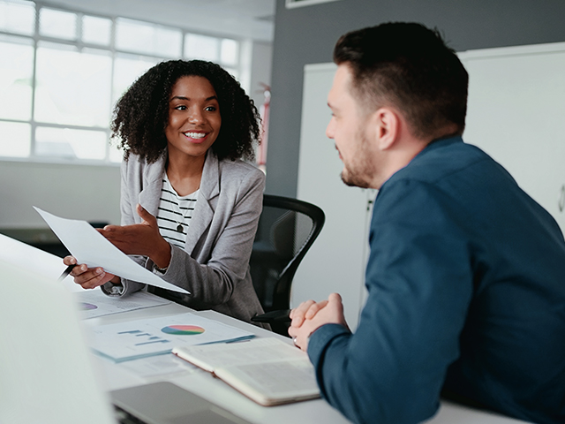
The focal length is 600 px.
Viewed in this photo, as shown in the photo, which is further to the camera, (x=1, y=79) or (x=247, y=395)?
(x=1, y=79)

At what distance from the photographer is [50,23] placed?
7531mm

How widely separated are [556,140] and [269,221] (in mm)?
1735

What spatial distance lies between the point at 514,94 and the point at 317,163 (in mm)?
1452

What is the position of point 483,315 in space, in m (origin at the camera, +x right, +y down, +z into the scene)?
(0.30, 0.15, 0.88)

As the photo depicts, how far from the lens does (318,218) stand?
2.08 meters

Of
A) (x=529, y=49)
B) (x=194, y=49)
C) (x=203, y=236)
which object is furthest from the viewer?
(x=194, y=49)

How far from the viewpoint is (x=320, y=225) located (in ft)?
6.78

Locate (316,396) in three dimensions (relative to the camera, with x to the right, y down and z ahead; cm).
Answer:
(6, 30, 98)

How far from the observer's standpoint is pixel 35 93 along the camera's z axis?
7.55 meters

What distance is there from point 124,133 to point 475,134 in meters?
2.08

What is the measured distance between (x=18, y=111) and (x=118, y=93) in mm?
1363

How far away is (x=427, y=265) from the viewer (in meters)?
0.78

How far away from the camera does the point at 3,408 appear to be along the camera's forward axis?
2.03 feet

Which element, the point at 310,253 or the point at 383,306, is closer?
the point at 383,306

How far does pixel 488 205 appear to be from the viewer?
86 cm

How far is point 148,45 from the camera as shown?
331 inches

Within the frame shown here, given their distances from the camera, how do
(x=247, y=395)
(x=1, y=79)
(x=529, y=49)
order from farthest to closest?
(x=1, y=79) > (x=529, y=49) > (x=247, y=395)

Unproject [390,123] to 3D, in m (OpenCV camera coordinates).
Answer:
(0.17, -0.14, 0.95)

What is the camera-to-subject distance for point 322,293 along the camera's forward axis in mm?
4145

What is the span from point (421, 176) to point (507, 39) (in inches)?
117

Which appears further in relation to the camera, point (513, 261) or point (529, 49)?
point (529, 49)

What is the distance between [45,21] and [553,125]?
21.3ft
